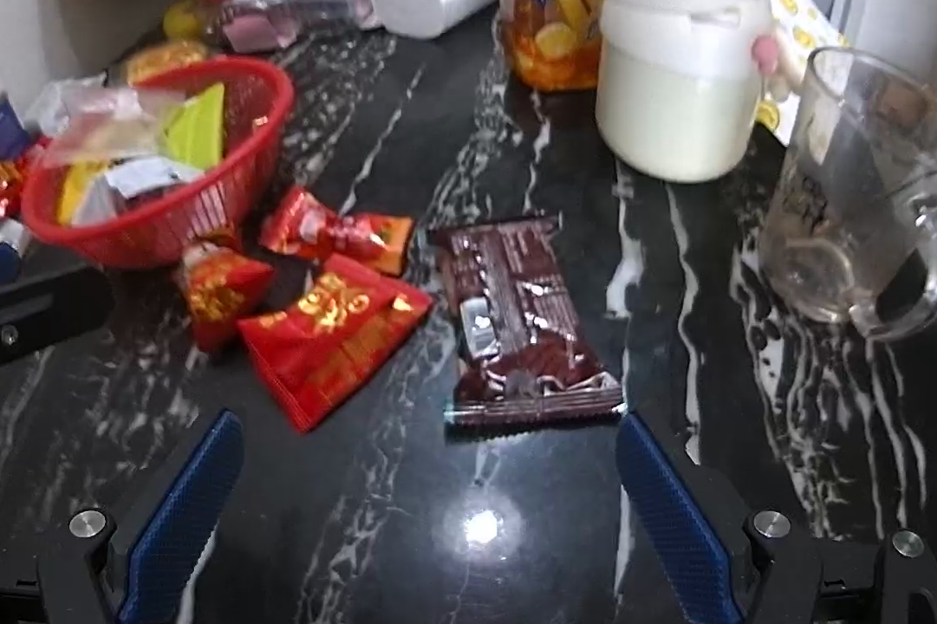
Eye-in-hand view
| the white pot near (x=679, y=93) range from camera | 23.4 cm |
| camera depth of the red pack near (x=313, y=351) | 20.5 cm |
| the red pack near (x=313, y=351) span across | 4.4 cm |
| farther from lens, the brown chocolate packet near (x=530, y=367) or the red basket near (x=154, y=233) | the red basket |
